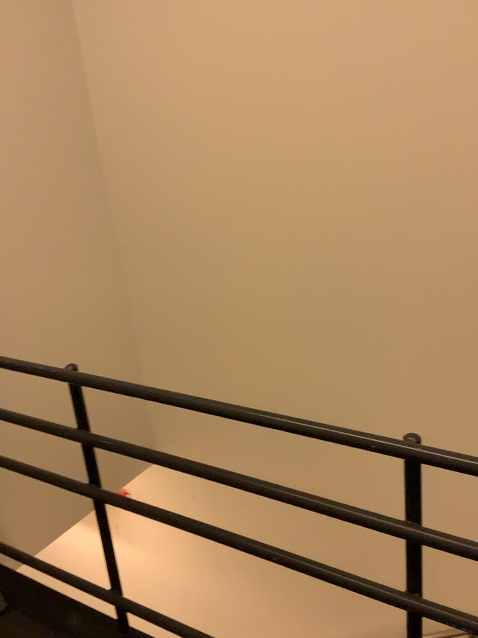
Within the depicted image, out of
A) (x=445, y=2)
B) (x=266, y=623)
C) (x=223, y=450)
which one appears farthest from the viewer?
(x=266, y=623)

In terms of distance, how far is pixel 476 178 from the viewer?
7.10 feet

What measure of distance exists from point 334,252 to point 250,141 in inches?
21.8

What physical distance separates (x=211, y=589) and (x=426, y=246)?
2.45 metres

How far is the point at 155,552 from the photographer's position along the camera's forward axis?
4.05 meters

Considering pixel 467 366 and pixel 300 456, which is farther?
pixel 300 456

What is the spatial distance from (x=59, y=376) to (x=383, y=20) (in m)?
1.54

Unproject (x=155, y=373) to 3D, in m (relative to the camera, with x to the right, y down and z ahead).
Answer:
(-0.42, 0.27, 3.32)

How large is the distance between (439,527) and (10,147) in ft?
7.71

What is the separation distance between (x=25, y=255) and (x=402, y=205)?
5.14ft

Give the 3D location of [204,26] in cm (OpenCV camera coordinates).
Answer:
(-13, -113, 255)

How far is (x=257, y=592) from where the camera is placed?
357 cm

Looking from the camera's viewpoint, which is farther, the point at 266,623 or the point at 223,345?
the point at 266,623

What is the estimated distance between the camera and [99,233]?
10.4ft

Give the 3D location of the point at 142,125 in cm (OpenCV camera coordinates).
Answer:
(-42, -84, 289)

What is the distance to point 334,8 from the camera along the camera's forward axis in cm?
224

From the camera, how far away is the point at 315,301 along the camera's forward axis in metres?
2.70

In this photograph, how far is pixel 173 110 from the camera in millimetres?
2767

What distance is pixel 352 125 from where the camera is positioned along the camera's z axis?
7.69 ft

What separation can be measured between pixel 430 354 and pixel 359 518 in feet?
4.20

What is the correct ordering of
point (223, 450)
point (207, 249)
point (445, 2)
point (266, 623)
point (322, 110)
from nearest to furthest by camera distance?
point (445, 2), point (322, 110), point (207, 249), point (223, 450), point (266, 623)

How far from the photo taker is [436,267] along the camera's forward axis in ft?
7.73

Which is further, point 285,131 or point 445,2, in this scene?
point 285,131
